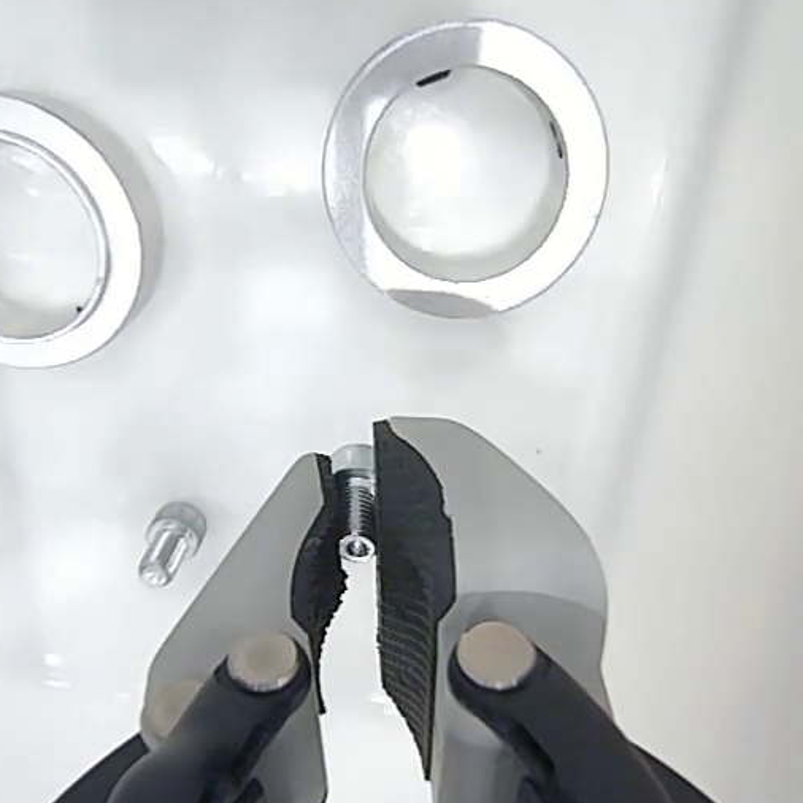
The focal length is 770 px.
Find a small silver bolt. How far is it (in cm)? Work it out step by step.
Location: (175, 534)
Endpoints: (149, 586), (189, 505)
Size in the image = sqrt((189 - 149)^2 + (586 - 505)^2) = 90 px
True size ≈ 2.1 cm
Distance = focal length * true size / size in the image = 770 * 2.1 / 90 = 18.0 cm
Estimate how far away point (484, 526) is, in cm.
10.3
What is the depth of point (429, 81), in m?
0.132
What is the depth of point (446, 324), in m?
0.161
